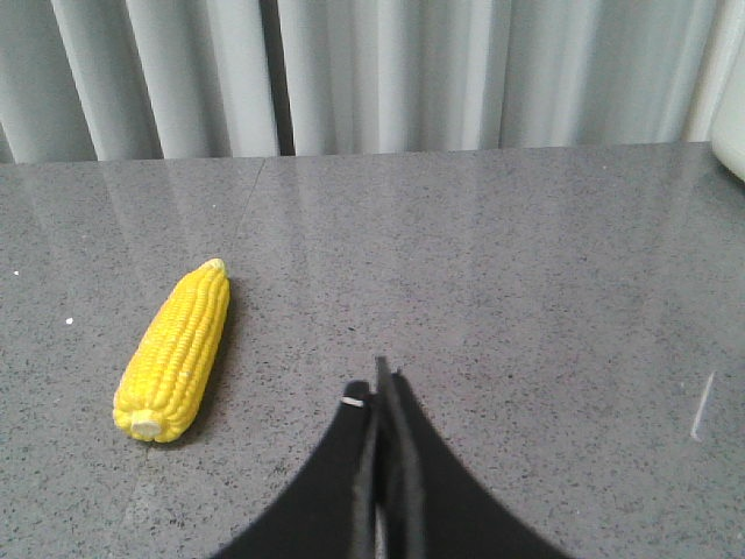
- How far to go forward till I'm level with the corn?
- 20.2 cm
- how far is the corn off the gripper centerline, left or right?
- left by 12.8 cm
